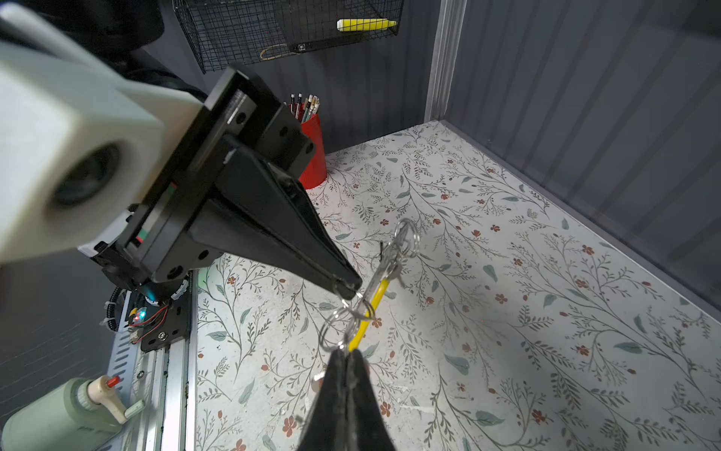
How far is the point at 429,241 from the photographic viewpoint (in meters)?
0.49

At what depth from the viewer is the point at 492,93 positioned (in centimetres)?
62.5

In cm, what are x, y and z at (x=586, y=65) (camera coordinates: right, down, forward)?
(41.6, -25.1, 43.9)

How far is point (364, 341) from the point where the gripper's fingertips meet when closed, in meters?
0.31

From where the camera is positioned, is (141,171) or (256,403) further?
(256,403)

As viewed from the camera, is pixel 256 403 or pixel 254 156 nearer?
pixel 254 156

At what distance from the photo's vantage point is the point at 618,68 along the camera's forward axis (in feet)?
1.32

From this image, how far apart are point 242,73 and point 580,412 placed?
0.47 meters

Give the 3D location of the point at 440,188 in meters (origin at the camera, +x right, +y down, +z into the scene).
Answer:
(0.214, -0.068, 0.580)

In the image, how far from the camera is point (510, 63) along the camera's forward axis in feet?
1.84

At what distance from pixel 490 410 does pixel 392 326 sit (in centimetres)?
14.8

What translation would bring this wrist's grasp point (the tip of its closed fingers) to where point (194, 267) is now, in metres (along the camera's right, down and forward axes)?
(-0.085, -0.025, 0.049)

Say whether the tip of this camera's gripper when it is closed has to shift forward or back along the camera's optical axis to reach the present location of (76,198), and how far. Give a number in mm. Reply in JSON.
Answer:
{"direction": "back", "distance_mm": 35}

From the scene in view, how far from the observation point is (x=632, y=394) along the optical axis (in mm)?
310

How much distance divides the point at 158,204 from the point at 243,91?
0.06 m

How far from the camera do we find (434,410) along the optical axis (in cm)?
31.6

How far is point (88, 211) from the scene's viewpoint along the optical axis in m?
0.06

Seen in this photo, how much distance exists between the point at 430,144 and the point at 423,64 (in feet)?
0.70

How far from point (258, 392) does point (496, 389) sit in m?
0.32

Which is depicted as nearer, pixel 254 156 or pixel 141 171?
pixel 141 171

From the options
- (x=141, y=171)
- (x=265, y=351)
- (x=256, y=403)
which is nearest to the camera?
(x=141, y=171)

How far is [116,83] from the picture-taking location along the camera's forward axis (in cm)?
6.2

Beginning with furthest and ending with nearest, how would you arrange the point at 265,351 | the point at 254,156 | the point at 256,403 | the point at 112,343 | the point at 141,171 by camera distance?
the point at 112,343
the point at 265,351
the point at 256,403
the point at 254,156
the point at 141,171

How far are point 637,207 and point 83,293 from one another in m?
1.01

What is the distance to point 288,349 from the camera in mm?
380

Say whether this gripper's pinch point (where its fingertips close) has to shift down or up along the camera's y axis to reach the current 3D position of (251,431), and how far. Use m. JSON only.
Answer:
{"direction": "down", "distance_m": 0.200}

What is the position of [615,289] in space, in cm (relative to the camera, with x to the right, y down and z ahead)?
(42.0, 10.1, 39.4)
